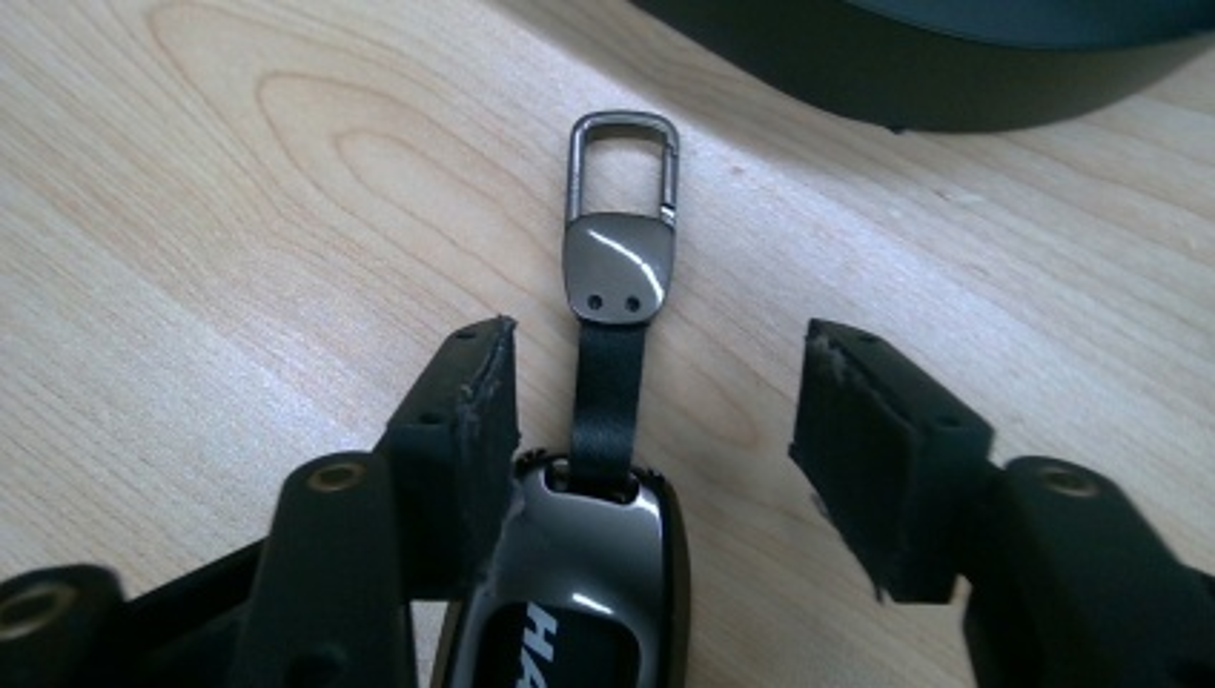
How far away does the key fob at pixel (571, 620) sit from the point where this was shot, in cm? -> Estimated at 8.5 centimetres.
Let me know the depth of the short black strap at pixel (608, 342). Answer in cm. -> Depth: 9.6 centimetres.
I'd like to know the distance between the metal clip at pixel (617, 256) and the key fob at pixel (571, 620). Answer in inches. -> 2.1 inches
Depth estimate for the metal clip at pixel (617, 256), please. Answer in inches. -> 3.8 inches or so.
